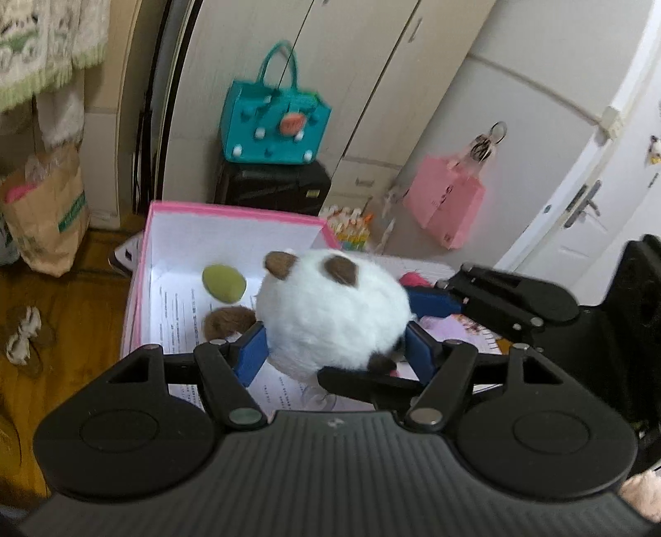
What's the depth of the spot at x=486, y=250 in this frame, in cm? Roughly is fine. Spell it out.
=> One hundred one centimetres.
What's the range from the camera to the spot at x=458, y=130, in cm? Roughly is fine. Spell it out.
=> One hundred twelve centimetres.
Need to know the nearer one: the spot at x=120, y=306 or the spot at x=399, y=162.
=> The spot at x=120, y=306.
Range to the spot at x=98, y=281, in cm? Roughly is fine. Spell it out.
=> Ninety centimetres.
What distance is the spot at x=569, y=285 from the camera at, in cm? Roughly is fine. Spell it out.
=> One hundred thirty-nine centimetres.
